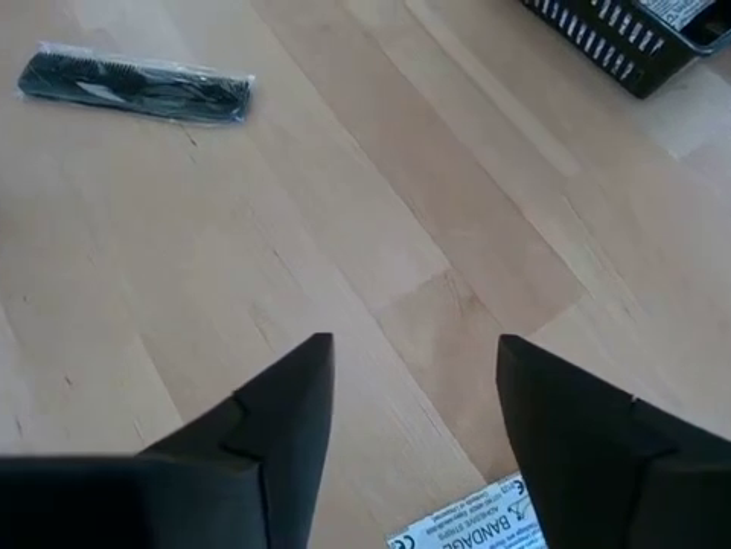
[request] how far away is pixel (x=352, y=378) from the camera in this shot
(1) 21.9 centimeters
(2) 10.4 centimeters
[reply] (1)
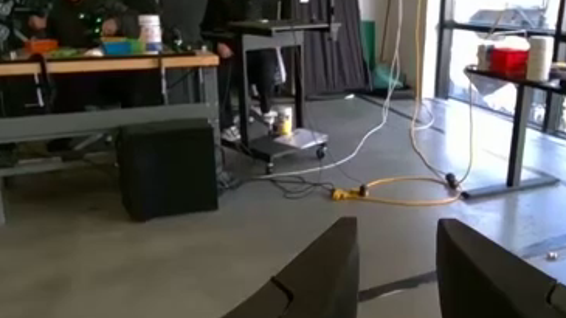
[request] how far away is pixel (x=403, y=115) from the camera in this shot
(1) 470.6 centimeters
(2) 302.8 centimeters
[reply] (1)
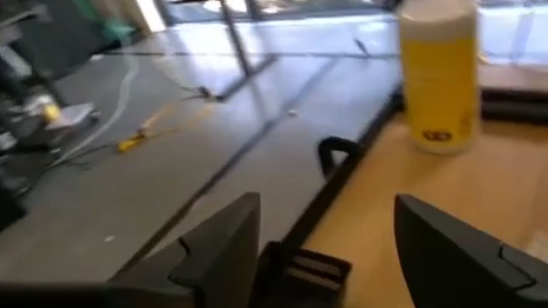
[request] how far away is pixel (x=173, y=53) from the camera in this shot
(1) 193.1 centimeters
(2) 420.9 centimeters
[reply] (2)
